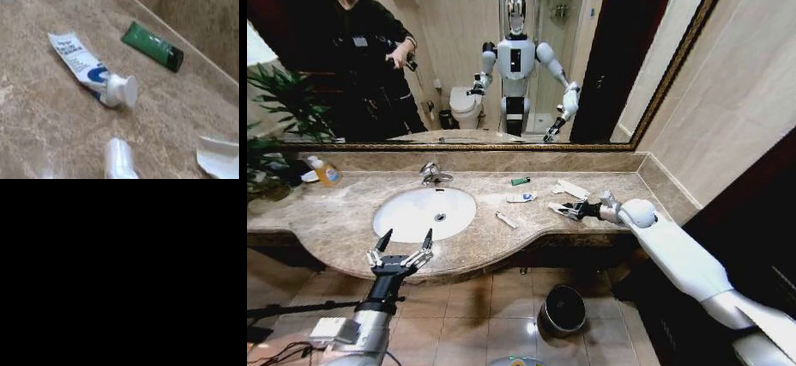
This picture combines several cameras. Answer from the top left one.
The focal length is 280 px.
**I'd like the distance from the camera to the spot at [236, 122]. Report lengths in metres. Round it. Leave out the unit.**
0.37

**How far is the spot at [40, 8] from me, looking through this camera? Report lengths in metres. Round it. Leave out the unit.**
0.49

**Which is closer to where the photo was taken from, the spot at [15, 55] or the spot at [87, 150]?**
spot at [87, 150]

